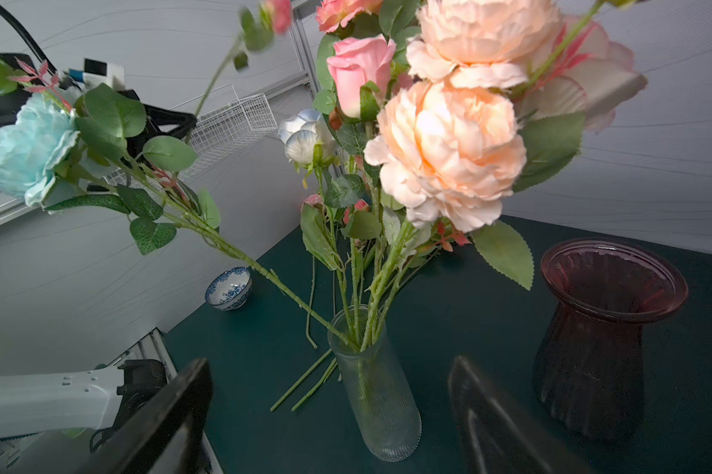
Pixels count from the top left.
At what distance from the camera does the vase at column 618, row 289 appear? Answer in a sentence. The estimated depth of the vase at column 618, row 289 from the camera is 11.5 in.
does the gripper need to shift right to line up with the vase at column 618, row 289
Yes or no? yes
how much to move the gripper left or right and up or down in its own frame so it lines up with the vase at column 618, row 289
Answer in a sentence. To center the vase at column 618, row 289 on the tool axis, the gripper moves 11.7 in to the right and 4.2 in down.
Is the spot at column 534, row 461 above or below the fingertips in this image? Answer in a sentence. In the image, the spot at column 534, row 461 is below the fingertips.
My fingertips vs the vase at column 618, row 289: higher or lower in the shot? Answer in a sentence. The fingertips are lower in the shot.
